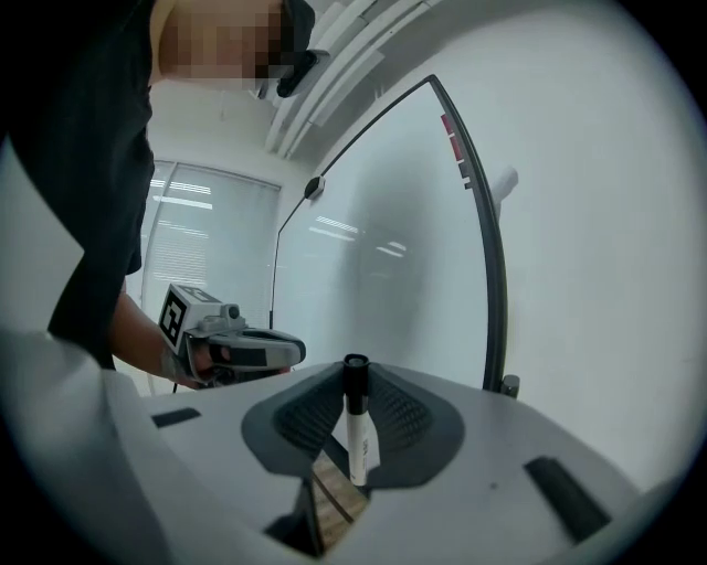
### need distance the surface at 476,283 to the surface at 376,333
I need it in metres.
around 0.189m

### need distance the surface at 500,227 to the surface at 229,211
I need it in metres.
around 1.748m

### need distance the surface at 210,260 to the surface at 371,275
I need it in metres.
around 1.471m

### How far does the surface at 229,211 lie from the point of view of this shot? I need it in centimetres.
around 120.7cm

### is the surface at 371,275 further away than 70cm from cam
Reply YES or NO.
NO

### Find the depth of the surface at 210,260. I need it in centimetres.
around 112.2cm

